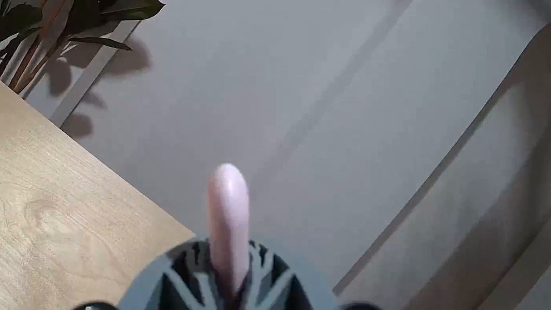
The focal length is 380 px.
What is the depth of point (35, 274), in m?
0.266
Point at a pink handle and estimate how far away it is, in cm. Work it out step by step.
Position in the image: (228, 222)
Edges: (208, 232), (249, 232)
Size in pixels = 249 − 208 = 41 px
Physical size ≈ 1.1 cm
Distance = focal length × physical size / size in pixels = 380 × 1.1 / 41 = 10.2 cm
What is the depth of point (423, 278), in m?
1.941
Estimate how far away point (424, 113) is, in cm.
162.7
